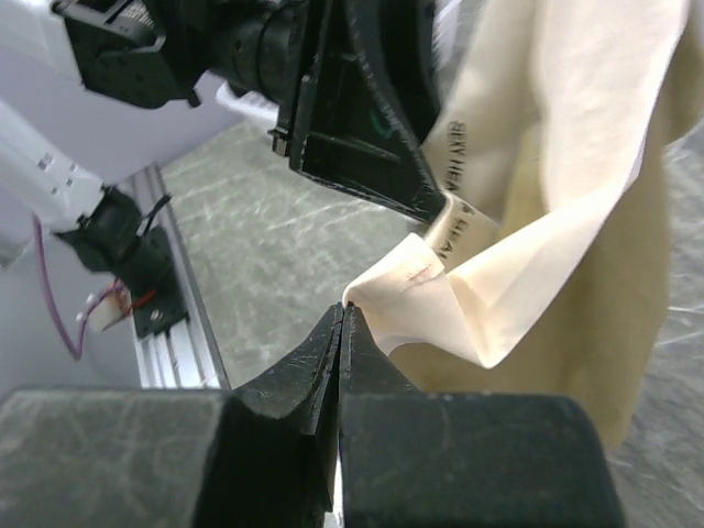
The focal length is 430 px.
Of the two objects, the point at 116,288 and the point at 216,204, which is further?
the point at 216,204

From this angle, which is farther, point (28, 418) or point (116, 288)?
point (116, 288)

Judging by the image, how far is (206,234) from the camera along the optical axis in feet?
2.080

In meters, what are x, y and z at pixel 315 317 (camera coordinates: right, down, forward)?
(-0.051, 0.062, 0.486)

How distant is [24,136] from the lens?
0.416 meters

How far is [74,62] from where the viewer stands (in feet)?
0.920

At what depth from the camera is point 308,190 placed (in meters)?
0.620

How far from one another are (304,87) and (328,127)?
0.022 meters

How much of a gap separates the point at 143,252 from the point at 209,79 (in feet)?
1.185

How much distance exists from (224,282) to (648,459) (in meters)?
0.477

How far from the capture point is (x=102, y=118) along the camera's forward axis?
71.7 cm

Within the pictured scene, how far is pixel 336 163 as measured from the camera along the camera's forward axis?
228 mm

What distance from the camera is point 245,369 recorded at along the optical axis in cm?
47.4

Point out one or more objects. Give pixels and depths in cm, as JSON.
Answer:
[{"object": "pale waistband", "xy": [418, 292], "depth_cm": 14.0}]

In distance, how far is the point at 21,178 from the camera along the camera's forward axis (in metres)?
0.421

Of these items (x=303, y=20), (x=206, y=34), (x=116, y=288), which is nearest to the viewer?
(x=303, y=20)

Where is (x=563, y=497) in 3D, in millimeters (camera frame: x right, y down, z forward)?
(14, 16, 29)

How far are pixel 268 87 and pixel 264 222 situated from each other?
378 millimetres
